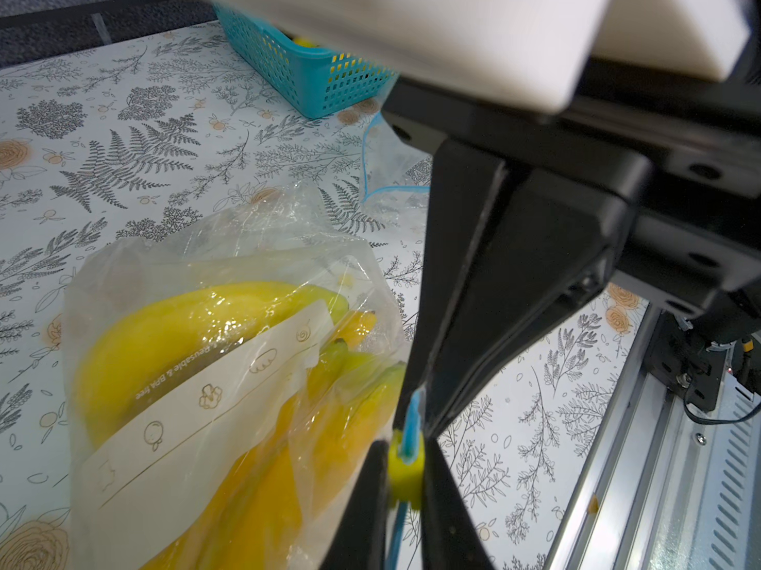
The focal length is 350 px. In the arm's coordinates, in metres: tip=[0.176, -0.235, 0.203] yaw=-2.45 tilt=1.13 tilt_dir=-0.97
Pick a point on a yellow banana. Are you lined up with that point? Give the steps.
Yellow banana: pixel (156, 348)
Going straight down, the gripper lands at: (399, 455)
Error right in the picture ≈ -0.114 m
Error up in the picture ≈ 0.058 m
Picture right, in the arm's axes = (cos(yaw), sin(yaw)) = (cos(-2.45), sin(-2.45)) = (-0.770, -0.638)
Picture up, in the arm's axes = (-sin(yaw), cos(yaw)) = (0.638, -0.770)
Move = error right * picture right + error up * picture up = -0.114 * (-0.770, -0.638) + 0.058 * (0.638, -0.770) = (0.125, 0.028) m
Goal = tip + move = (0.176, -0.235) + (0.125, 0.028) = (0.301, -0.207) m
Distance to move = sqrt(0.125^2 + 0.028^2) = 0.128 m
Lined up (within 0.02 m)? 0.128 >= 0.02, so no
